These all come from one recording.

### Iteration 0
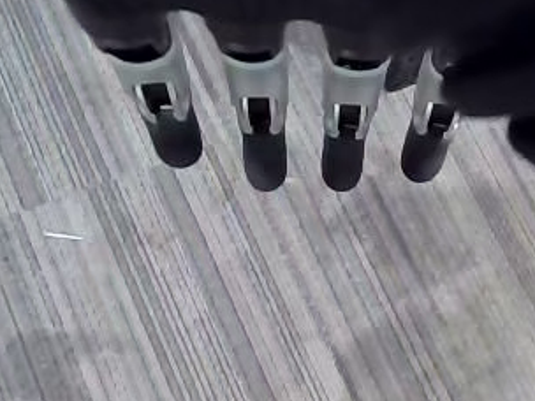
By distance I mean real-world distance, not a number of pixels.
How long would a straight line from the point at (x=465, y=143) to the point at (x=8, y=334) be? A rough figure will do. 62 centimeters
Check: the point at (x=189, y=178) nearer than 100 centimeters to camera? yes
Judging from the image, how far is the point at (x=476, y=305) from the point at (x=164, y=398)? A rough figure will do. 40 centimeters

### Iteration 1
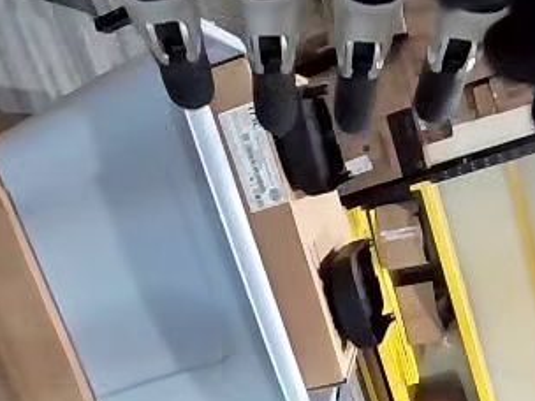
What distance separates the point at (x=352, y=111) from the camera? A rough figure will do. 21 centimeters
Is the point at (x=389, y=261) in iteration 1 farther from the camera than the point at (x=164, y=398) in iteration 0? yes
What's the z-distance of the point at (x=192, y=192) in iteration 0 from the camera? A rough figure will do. 71 centimeters
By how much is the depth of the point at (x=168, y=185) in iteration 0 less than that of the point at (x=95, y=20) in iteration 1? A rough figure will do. 60 centimeters
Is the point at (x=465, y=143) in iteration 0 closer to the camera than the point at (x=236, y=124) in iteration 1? no
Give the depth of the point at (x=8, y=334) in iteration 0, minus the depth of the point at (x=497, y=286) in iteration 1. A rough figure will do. -172 centimeters
